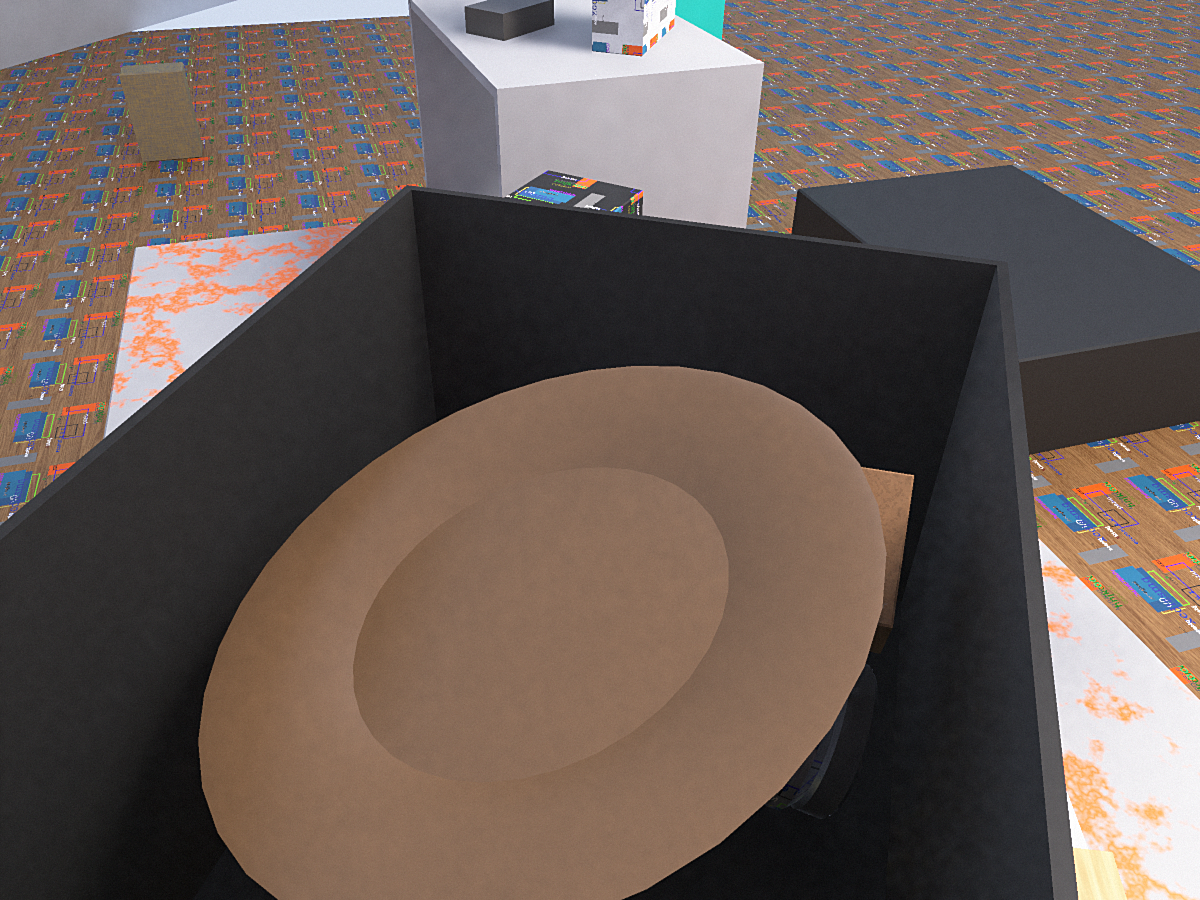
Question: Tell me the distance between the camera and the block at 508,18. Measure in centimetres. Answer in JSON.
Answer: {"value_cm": 73.0}

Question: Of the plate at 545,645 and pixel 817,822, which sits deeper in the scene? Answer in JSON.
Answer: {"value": "pixel 817,822"}

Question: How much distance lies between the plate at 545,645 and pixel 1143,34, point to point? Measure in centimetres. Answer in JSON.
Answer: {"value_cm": 509.2}

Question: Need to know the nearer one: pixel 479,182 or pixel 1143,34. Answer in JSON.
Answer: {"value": "pixel 479,182"}

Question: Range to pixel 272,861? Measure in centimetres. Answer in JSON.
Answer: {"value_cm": 27.5}

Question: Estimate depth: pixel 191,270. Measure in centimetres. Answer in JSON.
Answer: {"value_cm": 91.2}

